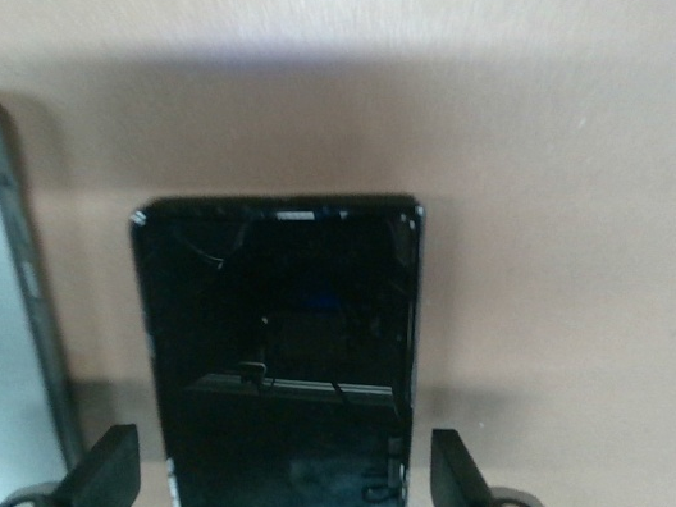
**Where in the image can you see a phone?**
[282, 373]

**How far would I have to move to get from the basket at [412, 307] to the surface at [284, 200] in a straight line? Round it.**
no basket in view

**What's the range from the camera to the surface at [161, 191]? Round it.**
0.12 meters

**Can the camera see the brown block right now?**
nope

